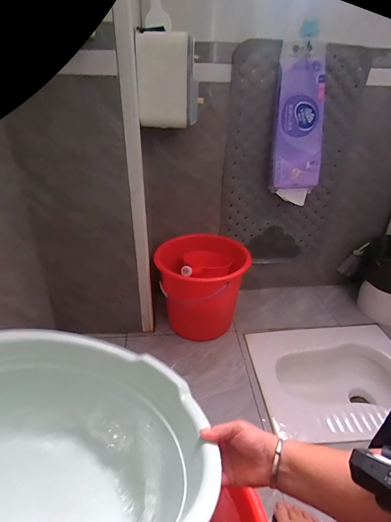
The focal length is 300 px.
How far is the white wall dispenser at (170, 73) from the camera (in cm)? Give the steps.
Opposite edges: (164, 31), (169, 128)
True size ≈ 25.4 cm
Apparent size = √((169 - 164)² + (128 - 31)²) = 97 px
Depth = focal length × true size / apparent size = 300 × 25.4 / 97 = 78.6 cm
